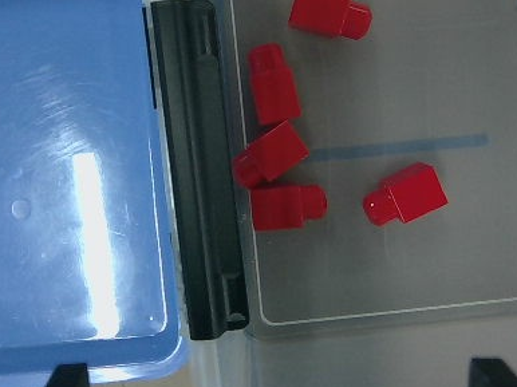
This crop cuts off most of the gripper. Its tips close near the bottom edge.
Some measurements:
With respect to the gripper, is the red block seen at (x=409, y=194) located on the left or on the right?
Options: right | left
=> right
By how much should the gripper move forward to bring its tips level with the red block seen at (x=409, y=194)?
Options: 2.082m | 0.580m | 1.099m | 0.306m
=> 0.306m
